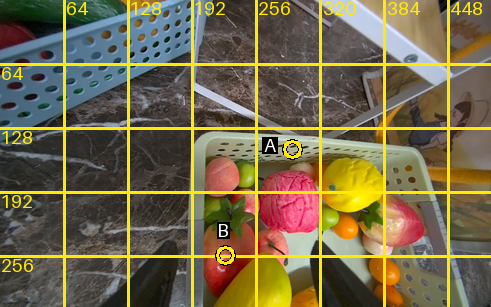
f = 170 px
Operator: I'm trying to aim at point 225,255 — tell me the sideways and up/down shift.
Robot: 1.4 centimeters to the left and 5.6 centimeters down, then it's aligned.
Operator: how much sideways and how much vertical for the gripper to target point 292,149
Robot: Jog 5.6 centimeters to the right and 0.7 centimeters up.
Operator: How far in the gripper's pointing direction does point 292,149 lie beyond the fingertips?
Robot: I'd say 11.0 centimeters.
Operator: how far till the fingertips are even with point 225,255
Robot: Looks like 3.8 centimeters.
